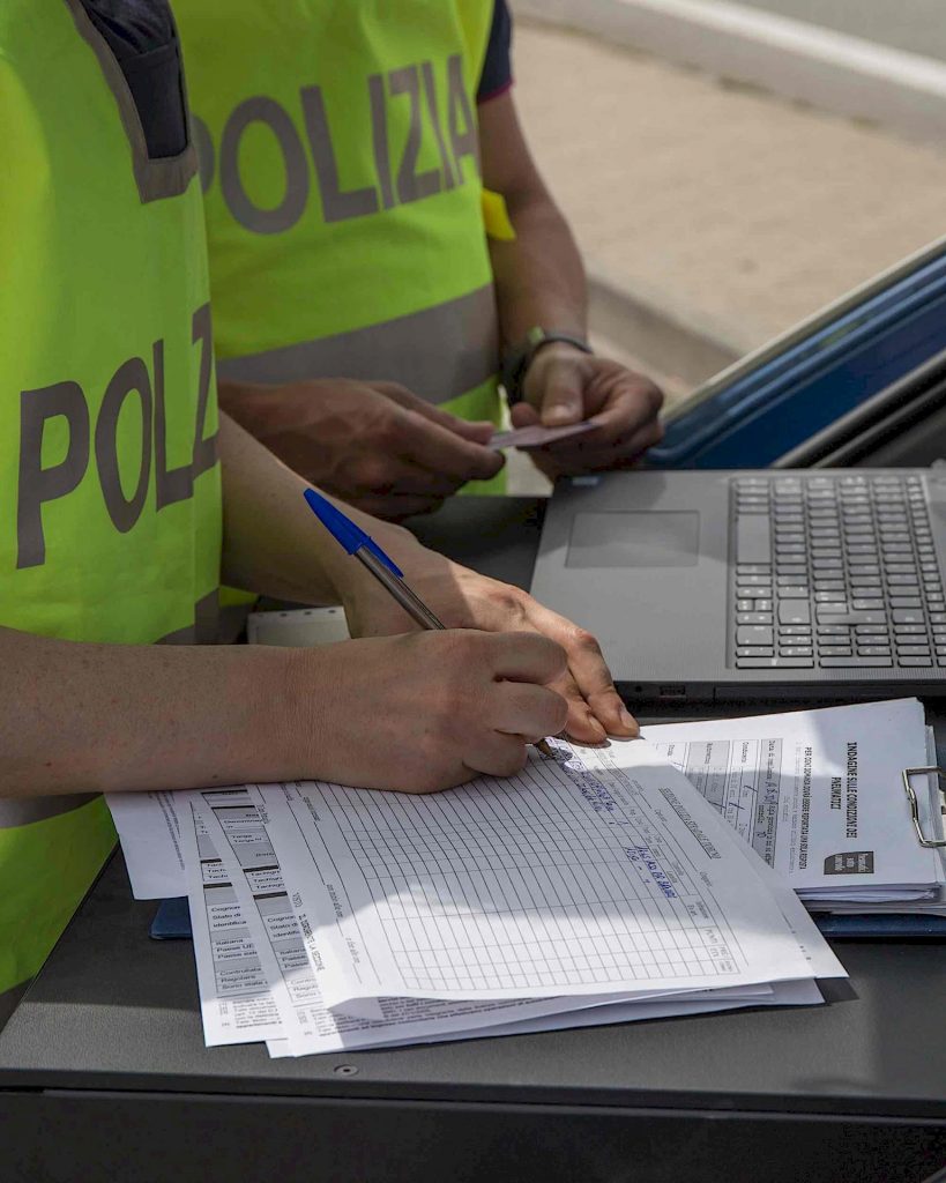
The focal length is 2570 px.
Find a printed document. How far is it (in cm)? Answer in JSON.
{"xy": [531, 884], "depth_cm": 111.4}
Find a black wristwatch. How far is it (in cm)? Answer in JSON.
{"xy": [527, 355], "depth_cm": 178.9}
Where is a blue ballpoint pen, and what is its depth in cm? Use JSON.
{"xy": [379, 564], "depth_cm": 126.6}
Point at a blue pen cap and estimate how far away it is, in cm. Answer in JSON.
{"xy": [345, 529], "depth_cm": 128.3}
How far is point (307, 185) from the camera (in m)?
1.63
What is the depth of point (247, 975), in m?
1.07
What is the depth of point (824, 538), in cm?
148.0
